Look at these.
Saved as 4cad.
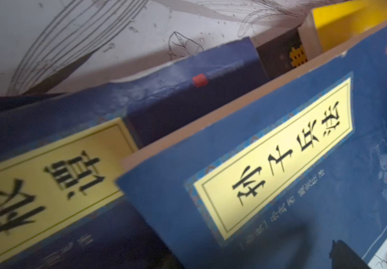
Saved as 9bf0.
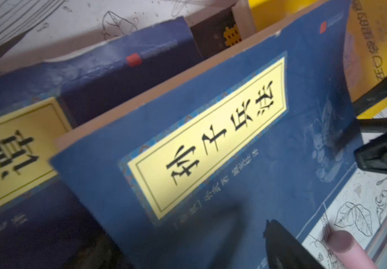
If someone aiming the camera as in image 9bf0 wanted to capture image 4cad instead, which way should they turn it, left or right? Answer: left
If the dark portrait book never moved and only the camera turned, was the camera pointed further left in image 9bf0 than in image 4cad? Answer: no
